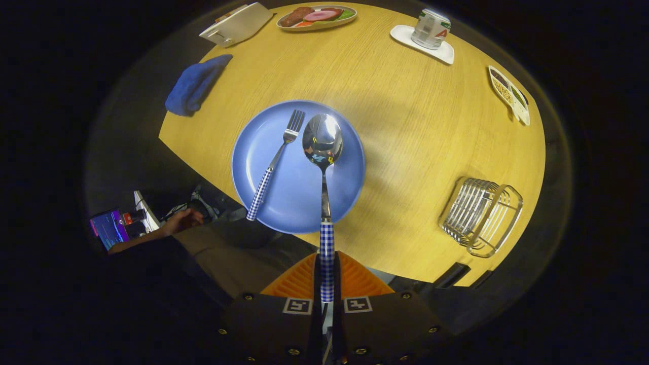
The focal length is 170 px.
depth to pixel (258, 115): 0.205 m.
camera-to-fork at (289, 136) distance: 0.229 m.
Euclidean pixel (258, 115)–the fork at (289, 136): 0.060 m.
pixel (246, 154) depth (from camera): 0.238 m.
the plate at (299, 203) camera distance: 0.251 m.
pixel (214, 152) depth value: 0.273 m.
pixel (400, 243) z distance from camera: 0.242 m.
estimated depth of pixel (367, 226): 0.247 m.
